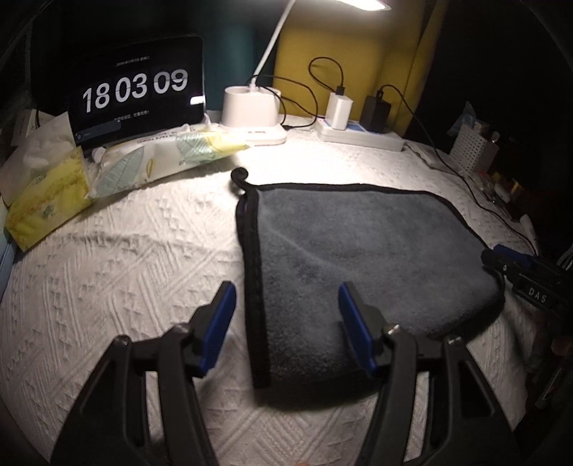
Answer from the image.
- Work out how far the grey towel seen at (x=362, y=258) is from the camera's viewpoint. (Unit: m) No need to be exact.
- 0.18m
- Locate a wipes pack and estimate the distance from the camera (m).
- (x=165, y=158), 0.20m
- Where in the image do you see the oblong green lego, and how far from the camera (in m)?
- no oblong green lego in view
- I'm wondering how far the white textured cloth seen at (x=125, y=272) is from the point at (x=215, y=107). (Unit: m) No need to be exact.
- 0.33m
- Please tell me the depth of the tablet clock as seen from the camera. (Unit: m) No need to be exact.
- 0.23m
